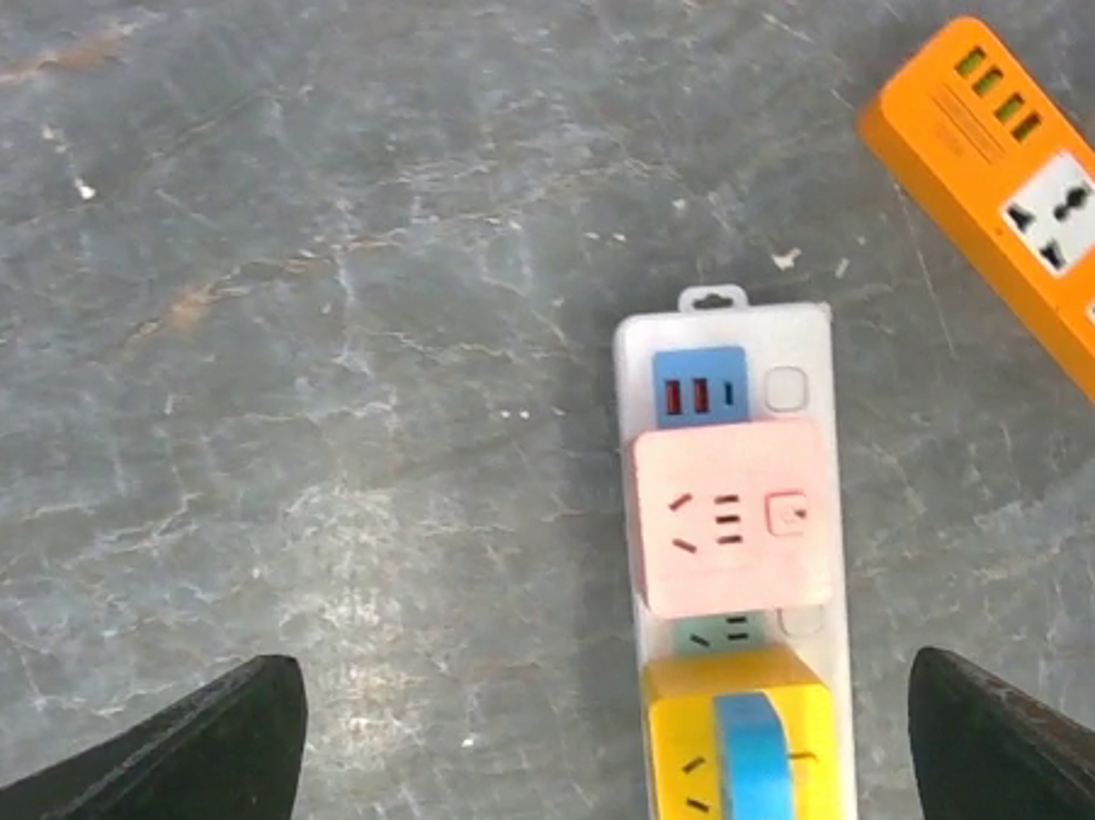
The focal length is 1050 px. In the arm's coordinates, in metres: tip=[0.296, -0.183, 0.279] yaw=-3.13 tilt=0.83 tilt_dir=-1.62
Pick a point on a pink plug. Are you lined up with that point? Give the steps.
Pink plug: at (732, 517)
Going straight down, the gripper lands at: (569, 557)
Error right in the picture ≈ 0.049 m
Error up in the picture ≈ 0.017 m
Picture right, in the arm's axes = (cos(yaw), sin(yaw)) = (cos(-3.13), sin(-3.13)) = (-1.000, -0.012)
Picture up, in the arm's axes = (-sin(yaw), cos(yaw)) = (0.012, -1.000)
Move = error right × picture right + error up × picture up = 0.049 × (-1.000, -0.012) + 0.017 × (0.012, -1.000) = (-0.049, -0.018) m
Goal = tip + move = (0.296, -0.183) + (-0.049, -0.018) = (0.247, -0.201) m
Distance to move = √((-0.049)² + (-0.018)²) = 0.052 m
Lined up (within 0.02 m)? 0.052 ≥ 0.02, so no
